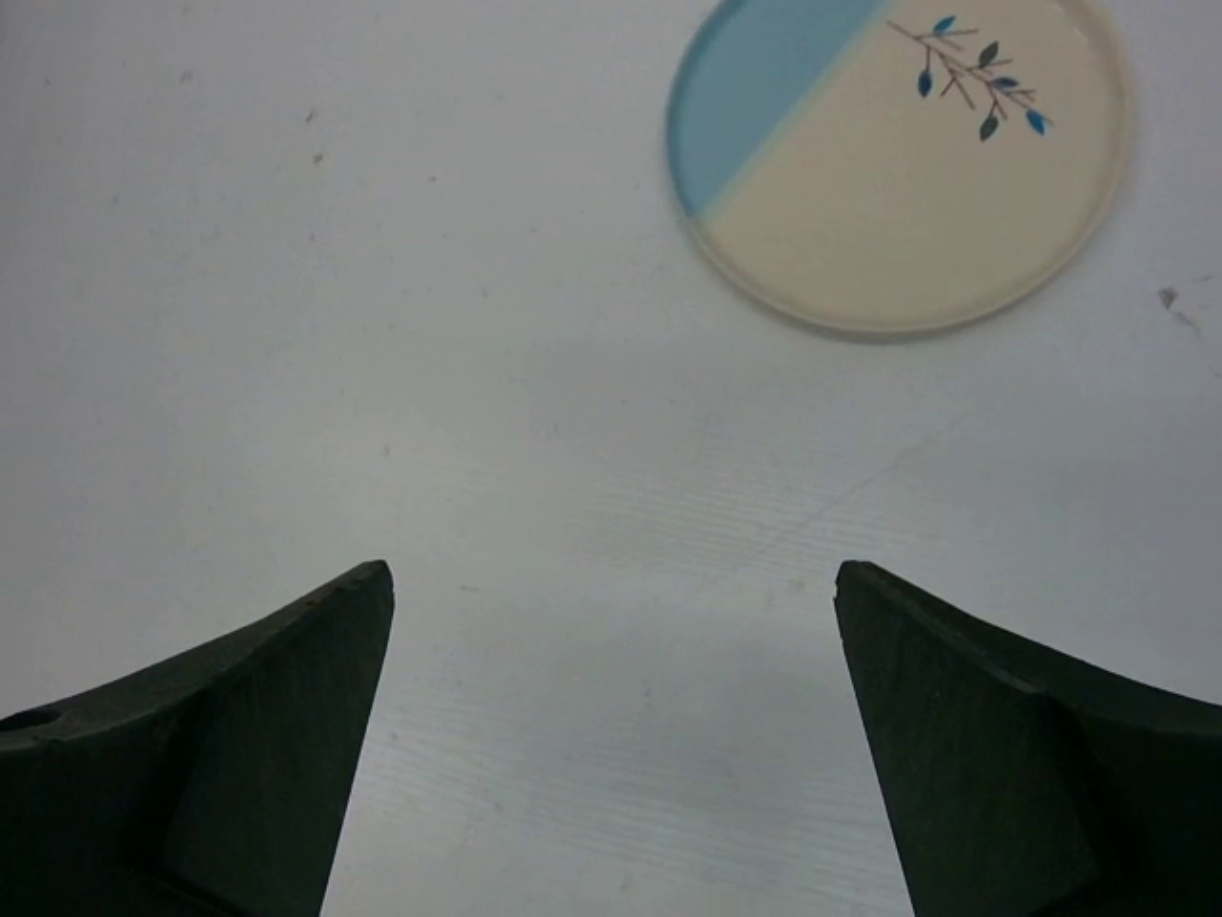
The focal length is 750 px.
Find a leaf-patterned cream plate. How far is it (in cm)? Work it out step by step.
Location: (888, 167)
Edge pixels: (669, 166), (1123, 166)
Size in the image = 1123 - 669 = 454 px
Actual size ≈ 20.3 cm
Distance from the camera = focal length × actual size / size in the image = 750 × 20.3 / 454 = 33.5 cm
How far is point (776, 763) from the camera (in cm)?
31.8
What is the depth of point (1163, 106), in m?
0.336
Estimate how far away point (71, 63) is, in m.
0.455
